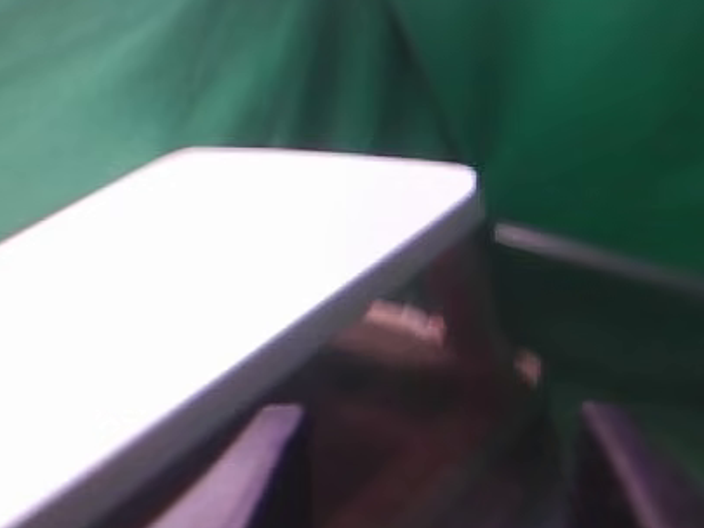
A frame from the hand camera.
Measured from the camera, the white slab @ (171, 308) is 31.2 cm away.
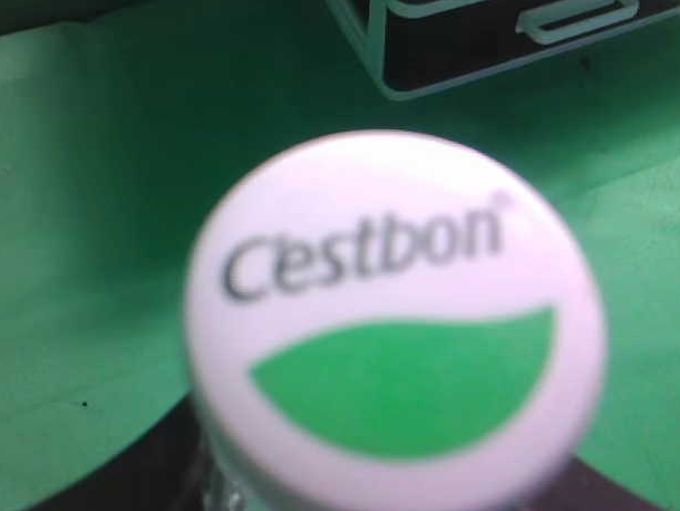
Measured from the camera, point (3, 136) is 48.9 cm away.
